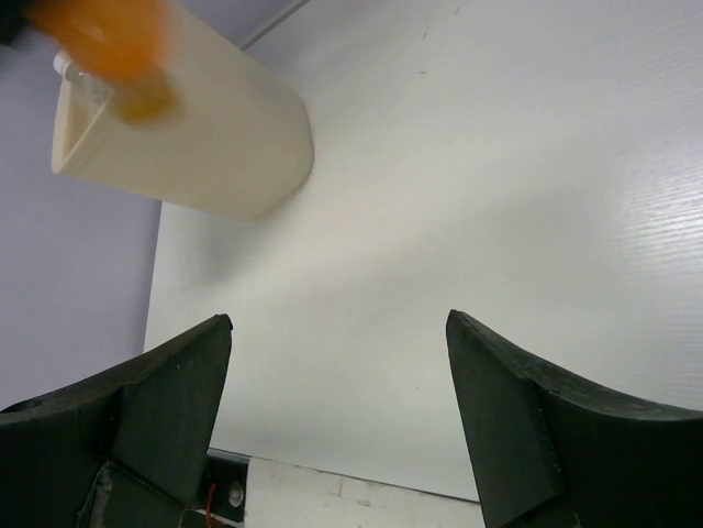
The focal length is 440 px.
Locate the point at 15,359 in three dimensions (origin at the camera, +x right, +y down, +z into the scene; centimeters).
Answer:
(-55.9, 15.2, 71.0)

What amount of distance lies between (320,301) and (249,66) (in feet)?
1.017

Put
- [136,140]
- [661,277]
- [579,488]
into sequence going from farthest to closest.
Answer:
[136,140]
[661,277]
[579,488]

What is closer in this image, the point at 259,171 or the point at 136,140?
the point at 136,140

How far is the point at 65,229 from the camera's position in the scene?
0.790 m

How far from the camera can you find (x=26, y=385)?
0.716 m

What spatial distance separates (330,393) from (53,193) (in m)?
0.654

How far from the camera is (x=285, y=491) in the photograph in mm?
521

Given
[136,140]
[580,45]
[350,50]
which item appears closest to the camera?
[580,45]

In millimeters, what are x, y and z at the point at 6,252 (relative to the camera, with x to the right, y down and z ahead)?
(-583, -25, 719)

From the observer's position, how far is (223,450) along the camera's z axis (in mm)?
613

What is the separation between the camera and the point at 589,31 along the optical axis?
0.390 meters

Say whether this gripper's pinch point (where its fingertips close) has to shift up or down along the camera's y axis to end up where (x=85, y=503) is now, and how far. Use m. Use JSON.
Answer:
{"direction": "down", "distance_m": 0.019}

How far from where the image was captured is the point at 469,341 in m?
0.123

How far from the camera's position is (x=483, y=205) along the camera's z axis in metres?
0.425

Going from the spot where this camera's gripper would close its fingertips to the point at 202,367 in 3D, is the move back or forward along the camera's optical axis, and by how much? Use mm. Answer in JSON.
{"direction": "back", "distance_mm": 27}

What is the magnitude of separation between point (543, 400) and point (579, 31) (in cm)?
43.7

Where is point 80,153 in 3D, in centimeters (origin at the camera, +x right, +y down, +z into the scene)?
(-28.9, -12.0, 45.5)

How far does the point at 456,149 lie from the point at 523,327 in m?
0.199

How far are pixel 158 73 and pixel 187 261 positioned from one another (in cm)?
41.5

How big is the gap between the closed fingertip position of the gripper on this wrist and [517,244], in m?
0.293

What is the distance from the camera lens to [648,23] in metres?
0.359

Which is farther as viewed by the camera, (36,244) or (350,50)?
(36,244)

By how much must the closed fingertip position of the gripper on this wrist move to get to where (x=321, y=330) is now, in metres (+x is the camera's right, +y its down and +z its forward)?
(-0.035, 0.058, 0.385)

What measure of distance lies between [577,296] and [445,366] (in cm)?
13.5

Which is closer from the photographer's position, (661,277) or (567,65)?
(661,277)

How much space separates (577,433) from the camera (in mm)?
64
